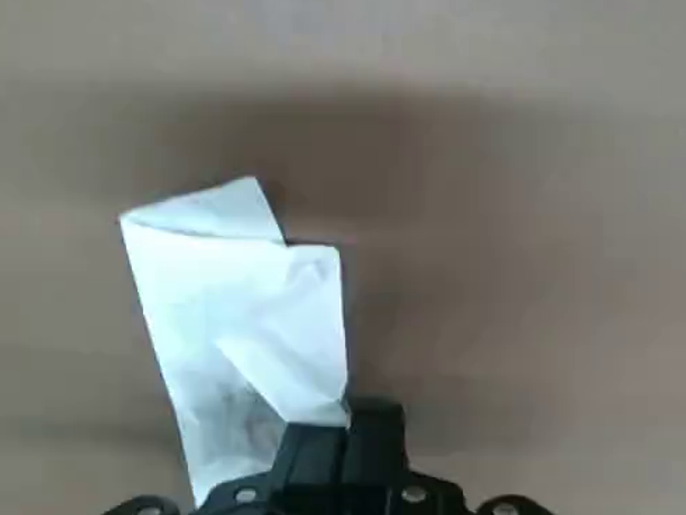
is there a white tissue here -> yes
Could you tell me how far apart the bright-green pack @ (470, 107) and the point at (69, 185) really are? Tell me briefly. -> I don't see any bright-green pack in this image.
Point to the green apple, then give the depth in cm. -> I can't see the green apple here.
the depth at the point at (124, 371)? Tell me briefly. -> The point at (124, 371) is at a depth of 16.8 centimetres.
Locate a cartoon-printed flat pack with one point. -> The camera can't see the cartoon-printed flat pack from here.
